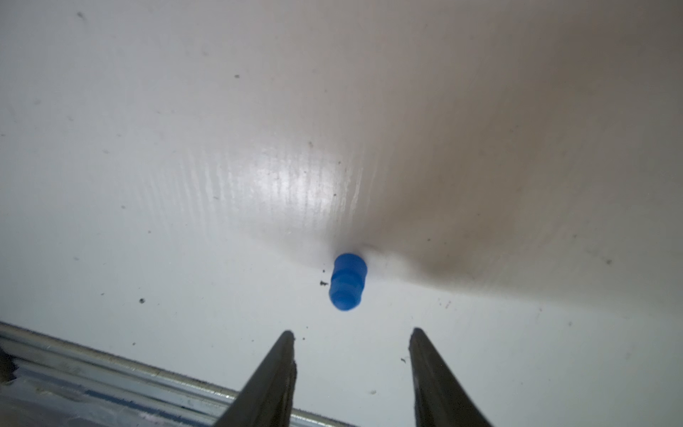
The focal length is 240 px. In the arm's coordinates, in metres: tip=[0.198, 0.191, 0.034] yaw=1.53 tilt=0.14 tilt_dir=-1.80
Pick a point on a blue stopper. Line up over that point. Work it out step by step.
Blue stopper: at (349, 273)
Where the gripper would land: (356, 287)
Error right in the image ~ -0.002 m
Error up in the image ~ 0.017 m
Image right, in the arm's axes = (cos(yaw), sin(yaw)) = (cos(1.53), sin(1.53)) = (0.041, 0.999)
Image up, in the arm's axes = (-sin(yaw), cos(yaw)) = (-0.999, 0.041)
Move = error right * image right + error up * image up = -0.002 * (0.041, 0.999) + 0.017 * (-0.999, 0.041) = (-0.017, -0.001) m
Target = tip + move = (0.198, 0.191) + (-0.017, -0.001) = (0.181, 0.190) m
Distance to move = sqrt((-0.017)**2 + (-0.001)**2) = 0.017 m
Lined up before the move (within 0.02 m)? 0.017 < 0.02, so yes
